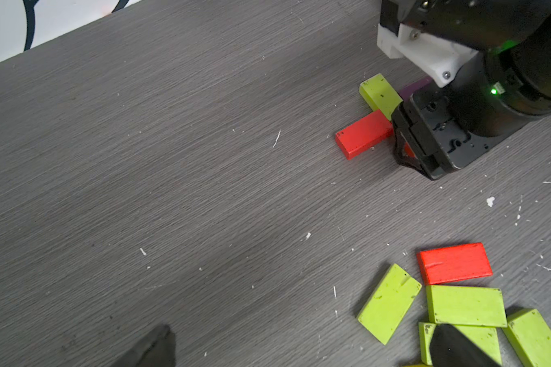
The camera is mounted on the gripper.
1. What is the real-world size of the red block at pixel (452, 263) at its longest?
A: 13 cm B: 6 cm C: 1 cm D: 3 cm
B
